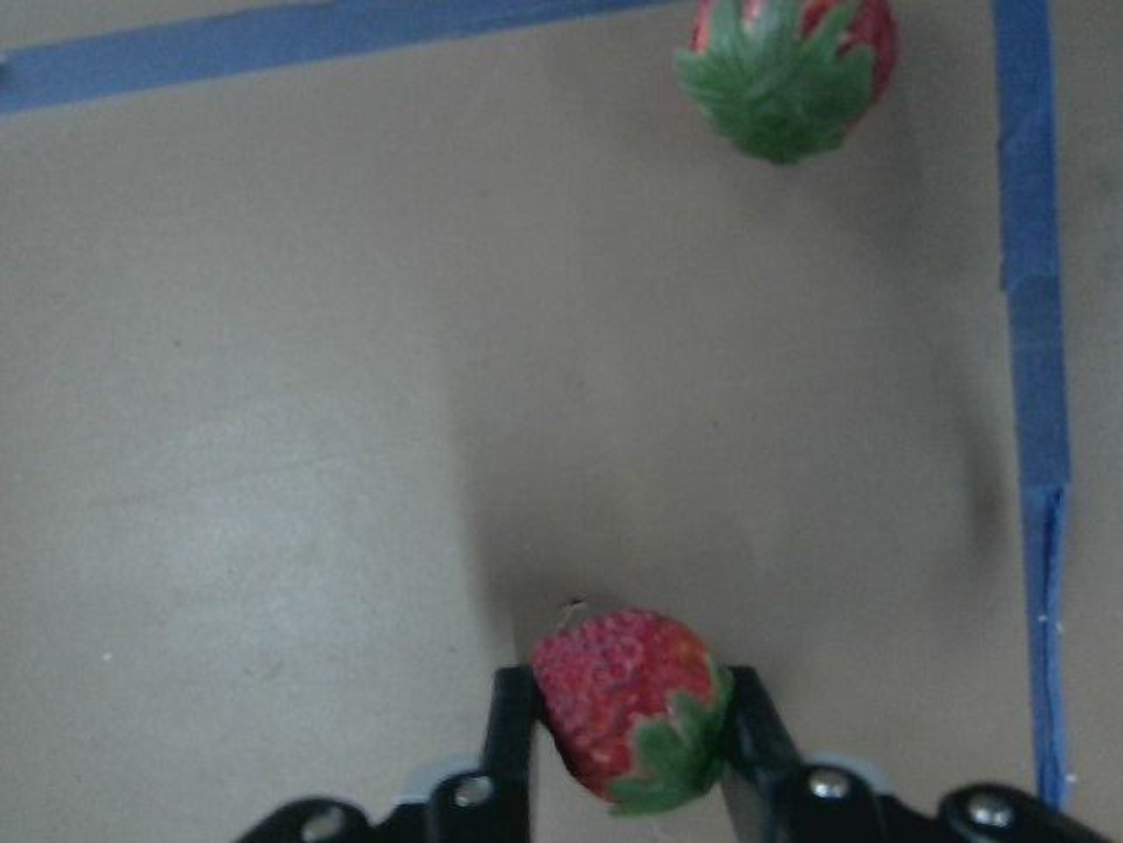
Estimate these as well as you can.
Let's figure out how wide the strawberry at (634, 689) is.
Options: 1.4 cm | 2.1 cm | 3.1 cm
3.1 cm
please estimate depth for the strawberry at (634, 689)
Options: 21.1 cm | 13.1 cm | 5.1 cm | 8.2 cm
13.1 cm
